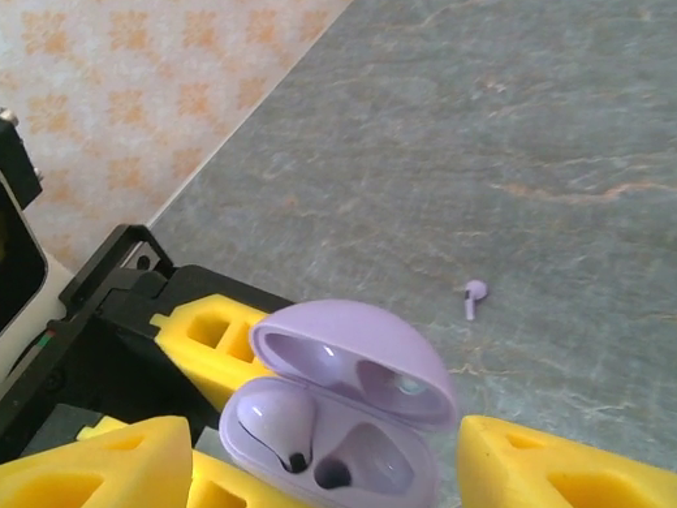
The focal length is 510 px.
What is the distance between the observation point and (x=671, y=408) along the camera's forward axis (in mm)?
324

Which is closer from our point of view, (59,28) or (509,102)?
(509,102)

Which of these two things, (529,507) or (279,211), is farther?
(279,211)

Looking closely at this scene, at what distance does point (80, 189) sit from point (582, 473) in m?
0.718

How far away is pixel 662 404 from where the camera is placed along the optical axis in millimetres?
328

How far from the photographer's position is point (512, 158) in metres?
0.464

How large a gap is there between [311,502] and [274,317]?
3.9 centimetres

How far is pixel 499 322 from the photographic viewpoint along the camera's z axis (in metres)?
0.399

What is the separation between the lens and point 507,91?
1.650ft

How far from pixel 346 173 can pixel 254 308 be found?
425 mm

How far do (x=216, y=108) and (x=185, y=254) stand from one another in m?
0.249

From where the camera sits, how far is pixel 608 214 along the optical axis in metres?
0.400

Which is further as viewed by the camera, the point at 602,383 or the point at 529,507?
the point at 602,383

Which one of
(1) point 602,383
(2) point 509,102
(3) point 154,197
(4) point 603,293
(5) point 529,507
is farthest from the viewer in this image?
(3) point 154,197

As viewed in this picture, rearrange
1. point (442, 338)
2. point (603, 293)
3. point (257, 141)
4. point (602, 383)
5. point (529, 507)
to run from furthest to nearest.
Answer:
point (257, 141) → point (442, 338) → point (603, 293) → point (602, 383) → point (529, 507)

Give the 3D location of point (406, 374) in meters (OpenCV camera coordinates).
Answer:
(0.013, 0.023, 0.100)

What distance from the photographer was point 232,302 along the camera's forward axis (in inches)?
5.46

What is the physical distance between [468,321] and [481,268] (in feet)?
0.153

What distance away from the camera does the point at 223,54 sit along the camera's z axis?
704 millimetres

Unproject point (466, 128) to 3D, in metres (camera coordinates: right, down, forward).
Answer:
(0.126, -0.124, 0.505)

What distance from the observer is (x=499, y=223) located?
43.9 centimetres

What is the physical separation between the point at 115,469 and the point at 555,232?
0.403 meters

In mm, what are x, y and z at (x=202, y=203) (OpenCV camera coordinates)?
(-173, -64, 640)
